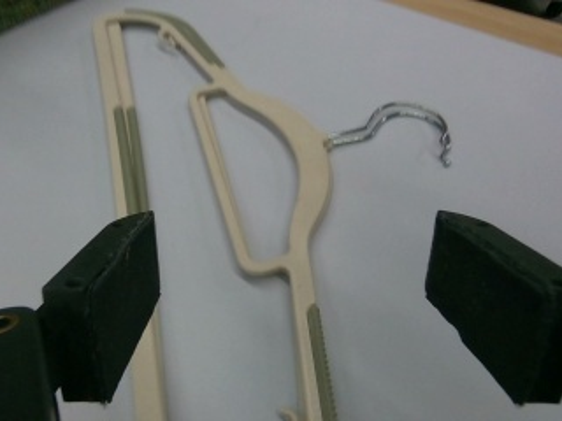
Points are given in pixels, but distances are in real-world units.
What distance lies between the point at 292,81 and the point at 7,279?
0.222 metres

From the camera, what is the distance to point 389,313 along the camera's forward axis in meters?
0.181

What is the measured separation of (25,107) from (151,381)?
0.228 meters

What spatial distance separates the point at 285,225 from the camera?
0.210 meters

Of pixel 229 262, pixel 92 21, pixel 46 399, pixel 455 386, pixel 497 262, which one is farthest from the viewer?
pixel 92 21

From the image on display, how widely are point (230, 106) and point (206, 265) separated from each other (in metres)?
0.126

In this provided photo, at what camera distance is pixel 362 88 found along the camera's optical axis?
0.920ft

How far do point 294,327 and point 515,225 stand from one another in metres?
0.132

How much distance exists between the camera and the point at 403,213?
0.706ft

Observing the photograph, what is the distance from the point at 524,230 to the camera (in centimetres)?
20.9

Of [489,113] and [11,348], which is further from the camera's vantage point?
[489,113]

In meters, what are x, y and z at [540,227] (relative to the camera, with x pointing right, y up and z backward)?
(0.138, -0.009, -0.210)

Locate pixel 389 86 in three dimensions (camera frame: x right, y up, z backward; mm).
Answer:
(78, 90, -281)

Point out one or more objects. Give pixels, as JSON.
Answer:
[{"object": "hanger", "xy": [311, 172]}]

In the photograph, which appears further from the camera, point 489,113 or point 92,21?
point 92,21

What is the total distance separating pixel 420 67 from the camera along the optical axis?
295 millimetres

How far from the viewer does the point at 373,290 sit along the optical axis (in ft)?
0.616

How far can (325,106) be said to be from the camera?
26.8cm
